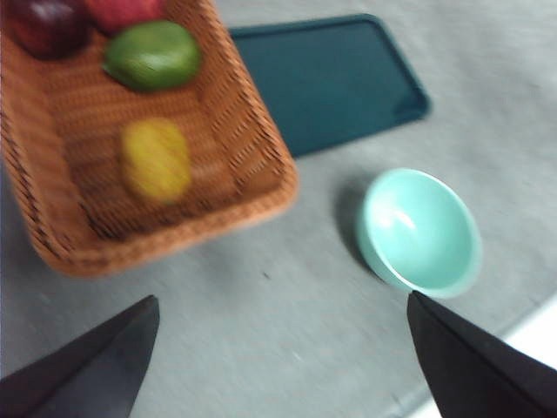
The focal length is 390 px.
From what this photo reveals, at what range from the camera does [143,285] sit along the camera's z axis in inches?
12.53

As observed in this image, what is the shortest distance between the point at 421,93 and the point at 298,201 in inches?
9.58

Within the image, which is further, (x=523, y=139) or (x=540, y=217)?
(x=523, y=139)

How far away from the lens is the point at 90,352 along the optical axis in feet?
0.29

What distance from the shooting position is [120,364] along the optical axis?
3.89 inches

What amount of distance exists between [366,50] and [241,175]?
0.27 m

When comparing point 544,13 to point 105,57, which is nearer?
point 105,57

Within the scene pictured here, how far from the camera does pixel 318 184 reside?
413 millimetres

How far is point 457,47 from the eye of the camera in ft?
1.92

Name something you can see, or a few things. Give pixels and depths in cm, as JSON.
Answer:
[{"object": "plate", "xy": [326, 78], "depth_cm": 46.7}, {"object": "basket", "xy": [261, 165], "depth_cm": 34.7}, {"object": "yellow-brown fruit", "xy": [156, 160], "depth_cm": 30.1}, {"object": "mint-green bowl", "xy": [419, 231], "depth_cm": 43.5}, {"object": "green fruit", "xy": [153, 55], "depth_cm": 33.0}, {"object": "dark purple fruit", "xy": [48, 24], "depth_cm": 30.8}]

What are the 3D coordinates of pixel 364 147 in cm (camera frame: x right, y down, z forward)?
(9.1, -7.1, 45.3)

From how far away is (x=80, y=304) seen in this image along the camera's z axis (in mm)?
298

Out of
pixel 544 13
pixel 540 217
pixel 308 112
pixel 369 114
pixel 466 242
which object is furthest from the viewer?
pixel 544 13

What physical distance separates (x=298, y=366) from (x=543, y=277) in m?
0.33

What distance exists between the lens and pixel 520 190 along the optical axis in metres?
0.52

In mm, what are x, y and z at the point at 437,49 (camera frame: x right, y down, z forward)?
(217, -229, 567)

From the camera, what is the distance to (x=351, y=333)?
36.5 centimetres

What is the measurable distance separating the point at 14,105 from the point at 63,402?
0.900 feet
